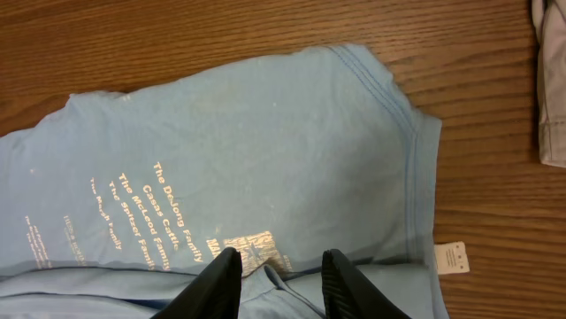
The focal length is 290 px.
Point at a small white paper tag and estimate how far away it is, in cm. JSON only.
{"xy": [453, 264], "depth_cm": 23.5}
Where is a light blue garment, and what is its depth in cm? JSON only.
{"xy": [274, 149], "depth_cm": 26.2}
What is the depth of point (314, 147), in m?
0.25
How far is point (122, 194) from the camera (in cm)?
31.3
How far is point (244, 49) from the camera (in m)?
0.26
